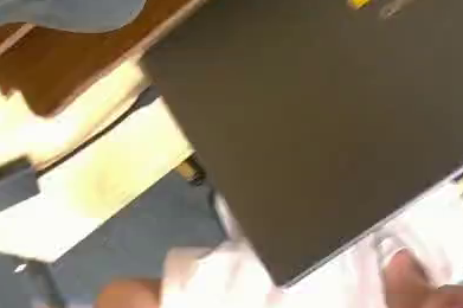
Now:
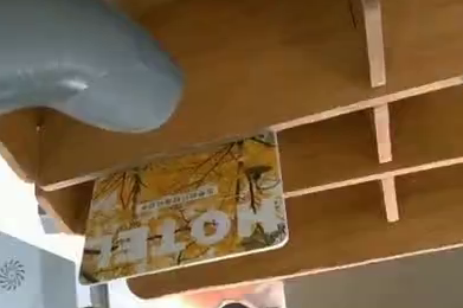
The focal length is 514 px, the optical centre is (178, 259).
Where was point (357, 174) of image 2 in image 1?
out of view
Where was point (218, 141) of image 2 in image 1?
out of view
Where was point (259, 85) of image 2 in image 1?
out of view
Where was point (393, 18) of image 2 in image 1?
out of view
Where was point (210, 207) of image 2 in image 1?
out of view
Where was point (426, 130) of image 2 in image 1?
out of view
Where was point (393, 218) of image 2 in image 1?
out of view
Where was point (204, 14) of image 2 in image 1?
out of view
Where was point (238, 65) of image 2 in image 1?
out of view
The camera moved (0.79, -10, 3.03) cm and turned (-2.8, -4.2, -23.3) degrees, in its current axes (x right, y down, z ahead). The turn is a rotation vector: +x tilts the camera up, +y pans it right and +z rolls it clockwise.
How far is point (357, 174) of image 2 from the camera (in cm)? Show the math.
Match in image 1: out of view, so can't triangulate
Depth by eye ≈ 14.7 cm
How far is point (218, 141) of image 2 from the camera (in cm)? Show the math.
Match in image 1: out of view, so can't triangulate
Depth by eye ≈ 13.9 cm
